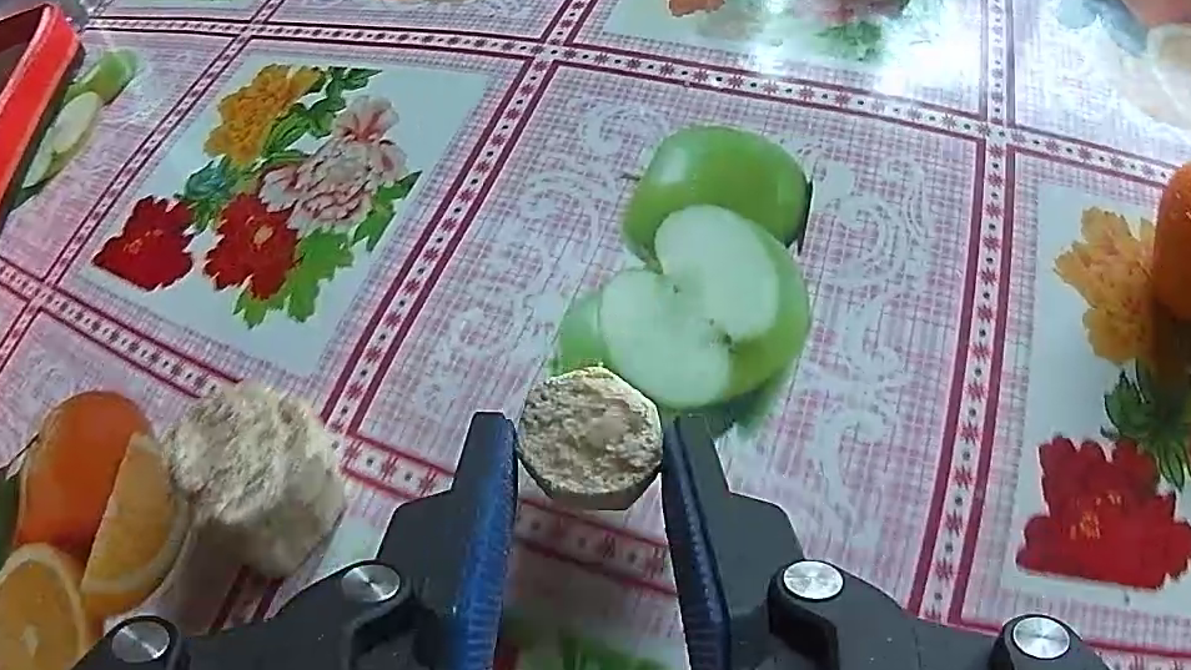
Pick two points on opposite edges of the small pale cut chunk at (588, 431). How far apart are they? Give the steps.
Physical size: about 2.4 cm
Edges: (586, 367), (592, 510)
Size in the image = sqrt((592 - 586)^2 + (510 - 367)^2) = 143 px
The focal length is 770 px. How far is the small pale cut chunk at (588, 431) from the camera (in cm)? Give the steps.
Depth = focal length * physical size / size in the image = 770 * 2.4 / 143 = 12.9 cm
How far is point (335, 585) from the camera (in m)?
0.077
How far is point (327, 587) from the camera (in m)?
0.077
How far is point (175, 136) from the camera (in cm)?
22.8
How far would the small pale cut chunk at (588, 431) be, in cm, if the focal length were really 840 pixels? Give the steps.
Depth = focal length * physical size / size in the image = 840 * 2.4 / 143 = 14.1 cm
